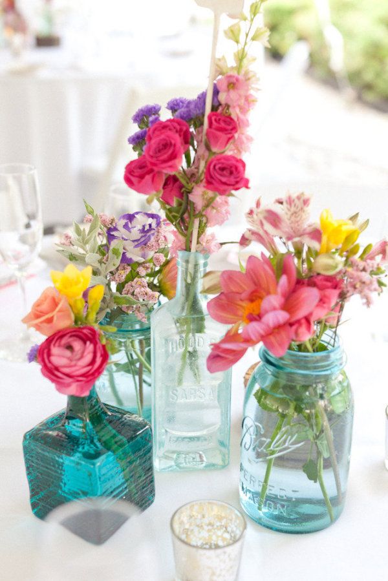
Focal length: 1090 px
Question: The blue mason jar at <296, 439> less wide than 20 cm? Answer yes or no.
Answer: Yes.

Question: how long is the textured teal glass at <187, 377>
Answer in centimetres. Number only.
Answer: 20.2

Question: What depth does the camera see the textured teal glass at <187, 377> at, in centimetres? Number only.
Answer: 101.1

